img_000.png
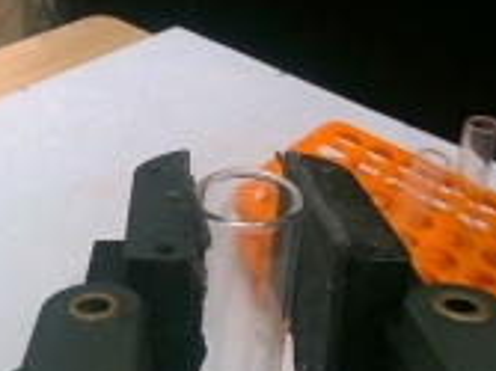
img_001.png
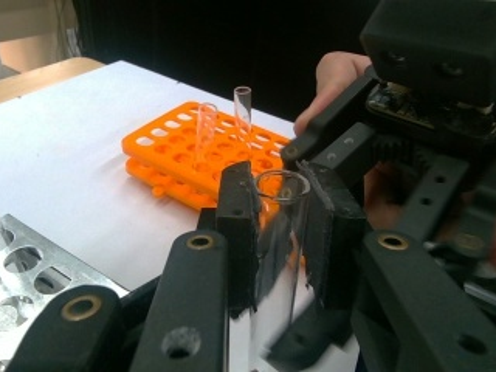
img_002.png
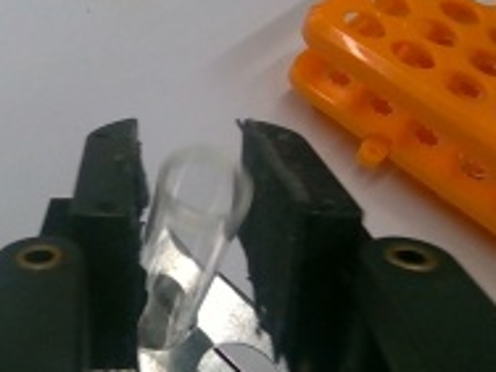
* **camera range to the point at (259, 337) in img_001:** 3.7 inches
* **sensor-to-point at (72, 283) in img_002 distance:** 2.5 inches
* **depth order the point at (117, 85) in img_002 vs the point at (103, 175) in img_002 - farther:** The point at (117, 85) in img_002
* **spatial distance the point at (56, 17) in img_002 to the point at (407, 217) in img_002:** 7.4 inches
